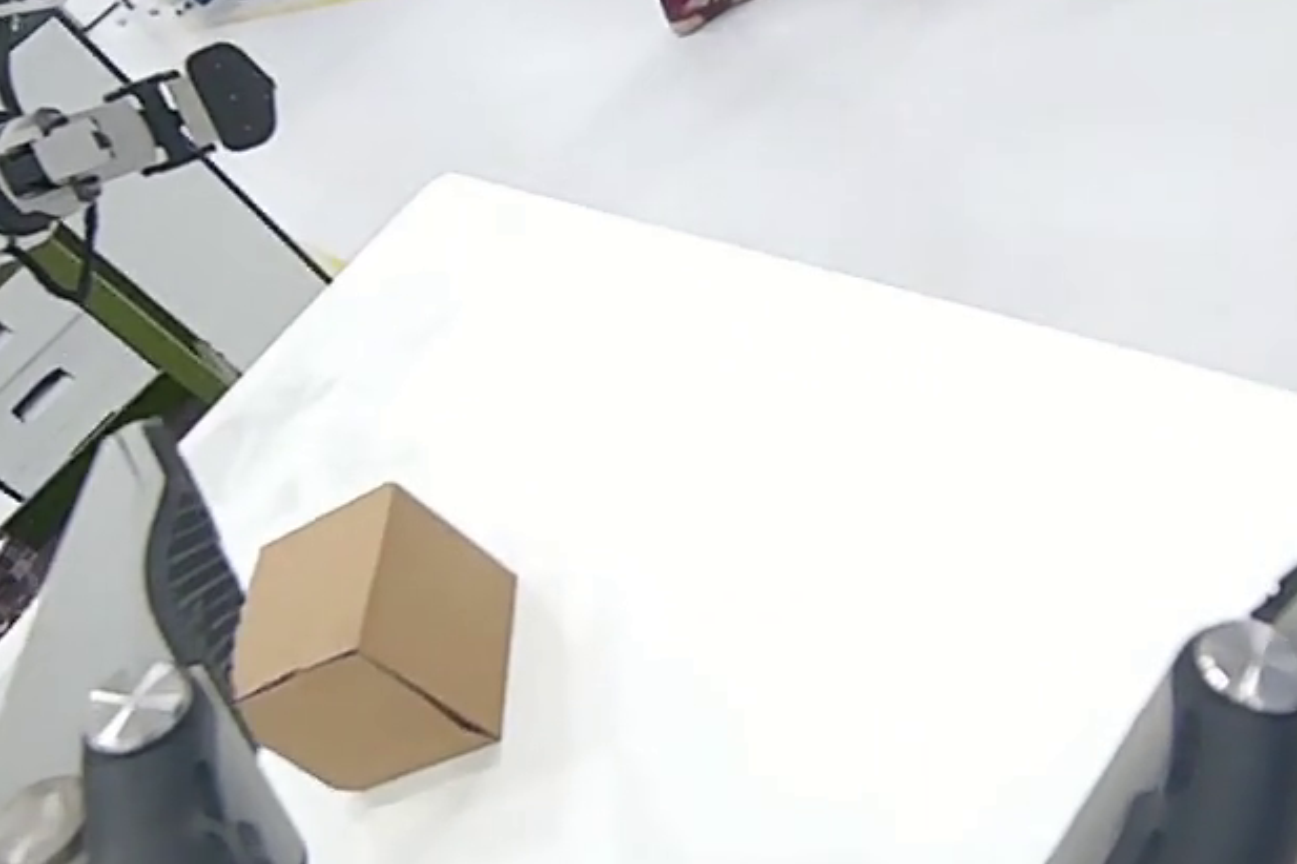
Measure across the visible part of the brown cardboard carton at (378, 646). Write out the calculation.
Physical size ≈ 11.2 cm
Endpoints: (316, 519), (434, 761)
Size in pixels = √((434 - 316)² + (761 - 519)²) = 269 px
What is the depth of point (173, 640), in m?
0.087
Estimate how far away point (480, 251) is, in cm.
70.0
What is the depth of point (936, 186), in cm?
156.5
